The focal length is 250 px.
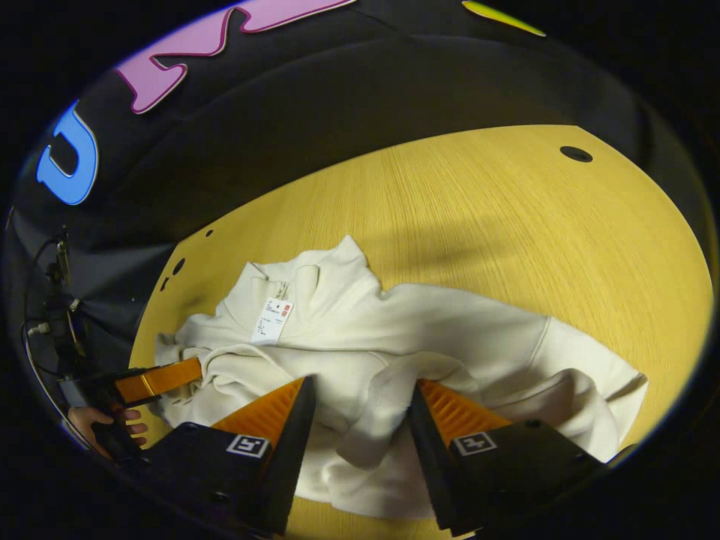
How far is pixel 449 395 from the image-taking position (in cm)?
10.9

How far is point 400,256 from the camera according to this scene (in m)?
0.245

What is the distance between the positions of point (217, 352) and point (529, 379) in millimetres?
270

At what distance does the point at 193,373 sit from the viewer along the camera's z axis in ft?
0.620

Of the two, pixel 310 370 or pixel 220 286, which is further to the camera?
pixel 220 286

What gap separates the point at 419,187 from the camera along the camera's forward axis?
0.992 feet

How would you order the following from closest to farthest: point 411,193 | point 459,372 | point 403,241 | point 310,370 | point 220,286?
point 459,372
point 310,370
point 403,241
point 411,193
point 220,286

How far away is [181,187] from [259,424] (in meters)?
0.559

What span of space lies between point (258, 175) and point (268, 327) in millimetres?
374

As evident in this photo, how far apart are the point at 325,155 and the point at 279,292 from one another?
12.83 inches

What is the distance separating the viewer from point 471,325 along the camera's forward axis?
161 millimetres

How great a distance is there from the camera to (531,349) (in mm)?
126

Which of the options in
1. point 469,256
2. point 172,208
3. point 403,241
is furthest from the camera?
point 172,208

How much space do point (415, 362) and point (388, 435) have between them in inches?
2.29

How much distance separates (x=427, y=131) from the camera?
0.367m

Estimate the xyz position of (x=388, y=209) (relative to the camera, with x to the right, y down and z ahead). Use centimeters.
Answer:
(3.7, -8.8, 29.8)

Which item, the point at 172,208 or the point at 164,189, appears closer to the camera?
the point at 164,189

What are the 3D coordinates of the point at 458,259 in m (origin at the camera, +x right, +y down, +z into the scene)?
(0.092, -0.011, 0.212)

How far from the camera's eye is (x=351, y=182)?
382 mm

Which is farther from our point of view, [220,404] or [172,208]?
[172,208]

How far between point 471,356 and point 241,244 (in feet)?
1.354

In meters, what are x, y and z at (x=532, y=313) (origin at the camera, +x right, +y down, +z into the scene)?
(0.126, 0.035, 0.141)

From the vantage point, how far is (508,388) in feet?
0.393
